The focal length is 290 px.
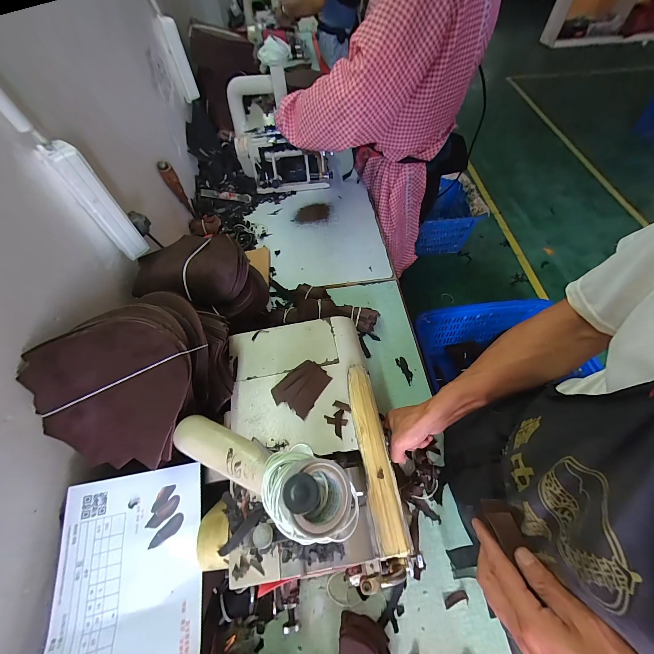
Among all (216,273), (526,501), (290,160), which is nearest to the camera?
(526,501)

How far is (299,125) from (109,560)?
0.828m

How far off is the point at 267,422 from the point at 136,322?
0.707 feet

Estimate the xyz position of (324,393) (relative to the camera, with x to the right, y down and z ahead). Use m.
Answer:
(-0.004, 0.101, 0.438)

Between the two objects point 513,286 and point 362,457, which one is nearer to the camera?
point 362,457

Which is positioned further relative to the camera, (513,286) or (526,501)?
(513,286)

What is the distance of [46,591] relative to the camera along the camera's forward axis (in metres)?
0.327

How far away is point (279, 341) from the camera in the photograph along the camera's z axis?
493 mm

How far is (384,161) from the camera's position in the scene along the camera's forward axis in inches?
31.96

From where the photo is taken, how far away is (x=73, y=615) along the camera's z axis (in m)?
0.310

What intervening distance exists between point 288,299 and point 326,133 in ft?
1.231

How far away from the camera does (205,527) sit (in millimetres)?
361

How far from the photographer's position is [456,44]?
56.7 cm

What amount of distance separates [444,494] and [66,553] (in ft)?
1.690

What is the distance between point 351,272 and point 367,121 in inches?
12.70

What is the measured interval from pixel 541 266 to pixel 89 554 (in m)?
2.200

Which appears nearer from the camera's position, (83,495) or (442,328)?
(83,495)

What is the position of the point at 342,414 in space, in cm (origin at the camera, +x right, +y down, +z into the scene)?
(2.2, 12.6, 41.7)

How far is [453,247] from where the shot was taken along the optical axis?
176.2cm

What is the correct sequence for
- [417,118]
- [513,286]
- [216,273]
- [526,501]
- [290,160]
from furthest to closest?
[513,286], [290,160], [417,118], [216,273], [526,501]

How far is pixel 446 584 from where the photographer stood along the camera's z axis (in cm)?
42.1

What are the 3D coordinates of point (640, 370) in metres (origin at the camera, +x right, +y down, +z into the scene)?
(0.219, 0.030, 0.202)

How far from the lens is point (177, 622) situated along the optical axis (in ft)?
1.051
